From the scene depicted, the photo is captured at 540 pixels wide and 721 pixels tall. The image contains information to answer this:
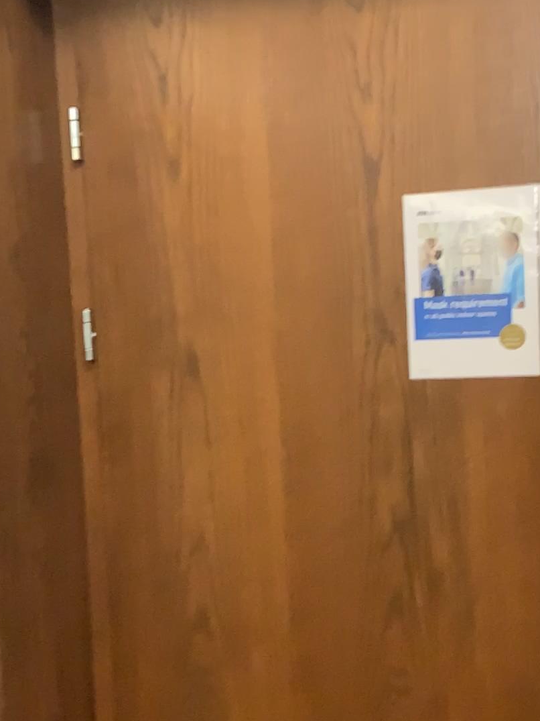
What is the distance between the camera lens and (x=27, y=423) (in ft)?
5.97

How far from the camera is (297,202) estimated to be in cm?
176

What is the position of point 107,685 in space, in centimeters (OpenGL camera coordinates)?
(-30, -60, -198)

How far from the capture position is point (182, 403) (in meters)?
1.86

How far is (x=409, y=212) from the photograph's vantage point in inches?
67.1

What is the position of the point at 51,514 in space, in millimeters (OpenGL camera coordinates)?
(-370, -262, -1840)

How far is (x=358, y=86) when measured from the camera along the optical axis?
1719 millimetres

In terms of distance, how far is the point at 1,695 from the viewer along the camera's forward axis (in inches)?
67.9

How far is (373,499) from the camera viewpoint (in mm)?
1755

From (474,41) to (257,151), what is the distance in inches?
15.4

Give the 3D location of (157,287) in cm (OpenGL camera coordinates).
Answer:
(-20, 13, -189)

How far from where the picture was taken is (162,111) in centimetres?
184

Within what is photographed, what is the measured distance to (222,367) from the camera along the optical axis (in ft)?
5.99

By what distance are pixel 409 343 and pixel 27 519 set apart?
0.70 metres
